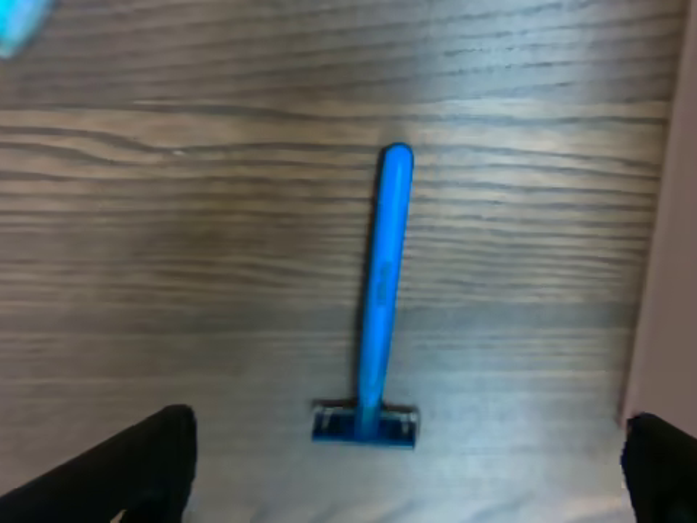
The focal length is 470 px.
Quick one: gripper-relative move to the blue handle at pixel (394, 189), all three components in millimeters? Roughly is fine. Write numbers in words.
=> left by six millimetres / up by twenty-seven millimetres / forward by seventy-five millimetres
